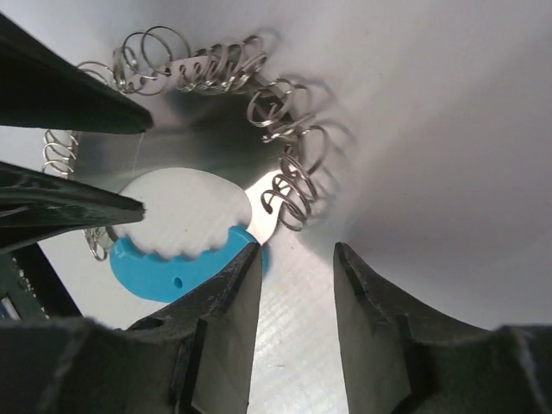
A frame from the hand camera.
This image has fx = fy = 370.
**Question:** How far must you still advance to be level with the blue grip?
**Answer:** 2.0 centimetres

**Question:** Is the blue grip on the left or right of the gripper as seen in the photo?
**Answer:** left

